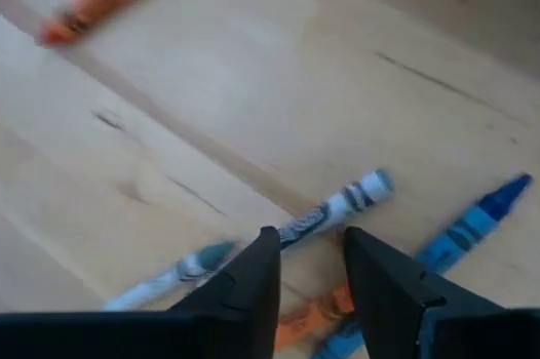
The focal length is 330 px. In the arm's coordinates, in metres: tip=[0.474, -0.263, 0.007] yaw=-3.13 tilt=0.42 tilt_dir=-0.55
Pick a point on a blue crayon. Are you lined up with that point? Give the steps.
Blue crayon: at (475, 220)
Going straight down, the gripper lands at: (321, 238)
Error right in the image ≈ 0.045 m
Error up in the image ≈ 0.011 m
Image right, in the arm's axes = (cos(yaw), sin(yaw)) = (cos(-3.13), sin(-3.13)) = (-1.000, -0.012)
Image up, in the arm's axes = (-sin(yaw), cos(yaw)) = (0.012, -1.000)
Move = error right · image right + error up · image up = 0.045 · (-1.000, -0.012) + 0.011 · (0.012, -1.000) = (-0.045, -0.012) m
New position = tip + move = (0.474, -0.263) + (-0.045, -0.012) = (0.429, -0.275) m
Distance to move = √((-0.045)² + (-0.012)²) = 0.047 m
Lined up (within 0.02 m)? 0.047 ≥ 0.02, so no
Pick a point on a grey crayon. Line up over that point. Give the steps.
Grey crayon: at (337, 209)
Going straight down, the gripper lands at: (321, 238)
Error right in the image ≈ 0.006 m
Error up in the image ≈ 0.011 m
Image right, in the arm's axes = (cos(yaw), sin(yaw)) = (cos(-3.13), sin(-3.13)) = (-1.000, -0.012)
Image up, in the arm's axes = (-sin(yaw), cos(yaw)) = (0.012, -1.000)
Move = error right · image right + error up · image up = 0.006 · (-1.000, -0.012) + 0.011 · (0.012, -1.000) = (-0.006, -0.011) m
New position = tip + move = (0.474, -0.263) + (-0.006, -0.011) = (0.468, -0.274) m
Distance to move = √((-0.006)² + (-0.011)²) = 0.013 m
Lined up before the move (within 0.02 m)? 0.013 < 0.02, so yes
